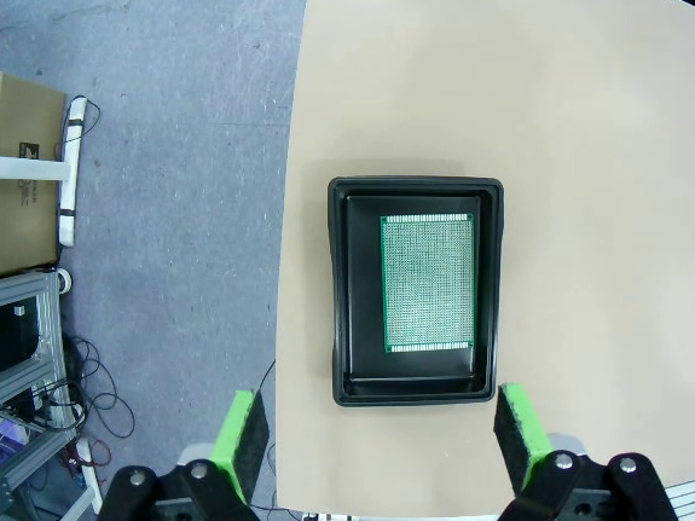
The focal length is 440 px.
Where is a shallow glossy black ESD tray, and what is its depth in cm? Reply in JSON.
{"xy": [336, 291], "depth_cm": 33.8}
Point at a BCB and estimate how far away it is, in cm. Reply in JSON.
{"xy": [429, 282], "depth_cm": 37.1}
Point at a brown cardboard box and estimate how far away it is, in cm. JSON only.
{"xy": [27, 223], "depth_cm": 101.4}
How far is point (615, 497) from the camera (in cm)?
8.1
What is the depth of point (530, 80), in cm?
35.4
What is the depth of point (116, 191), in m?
1.190
